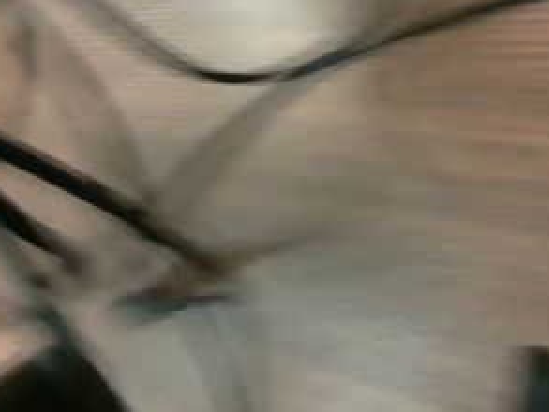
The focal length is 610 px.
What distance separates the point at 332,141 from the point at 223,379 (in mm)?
114

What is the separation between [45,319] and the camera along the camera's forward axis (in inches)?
12.73

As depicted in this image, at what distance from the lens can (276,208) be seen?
22.1 cm

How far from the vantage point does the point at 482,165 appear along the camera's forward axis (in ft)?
0.57

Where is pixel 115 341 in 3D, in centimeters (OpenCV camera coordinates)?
(-7.4, 6.3, 29.3)

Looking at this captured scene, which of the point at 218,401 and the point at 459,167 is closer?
the point at 459,167

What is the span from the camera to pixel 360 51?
188 mm

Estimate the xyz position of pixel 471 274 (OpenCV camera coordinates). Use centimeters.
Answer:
(6.0, 2.0, 18.4)

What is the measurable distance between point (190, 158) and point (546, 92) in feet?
0.44

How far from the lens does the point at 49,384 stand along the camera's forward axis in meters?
0.09

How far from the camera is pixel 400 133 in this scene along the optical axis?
187 mm

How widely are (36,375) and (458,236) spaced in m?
0.13

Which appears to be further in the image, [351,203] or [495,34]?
[351,203]

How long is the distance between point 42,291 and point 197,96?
0.499ft

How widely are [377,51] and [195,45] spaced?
0.247ft

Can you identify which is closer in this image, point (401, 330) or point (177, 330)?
point (401, 330)

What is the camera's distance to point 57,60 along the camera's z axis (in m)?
0.28

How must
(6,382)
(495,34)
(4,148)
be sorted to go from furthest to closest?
(4,148), (495,34), (6,382)

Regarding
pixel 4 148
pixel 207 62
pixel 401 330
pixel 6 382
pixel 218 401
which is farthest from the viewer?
pixel 4 148

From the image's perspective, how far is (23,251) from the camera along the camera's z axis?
32.3cm

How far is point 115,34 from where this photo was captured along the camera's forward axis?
9.83 inches

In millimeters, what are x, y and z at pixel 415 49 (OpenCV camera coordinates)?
(42, -47, 177)
